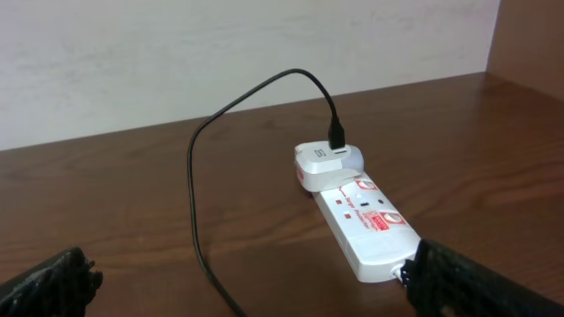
Operator: The white adapter seen at x=328, y=168 — how wide is it in reality?
Robot: 7.3 centimeters.
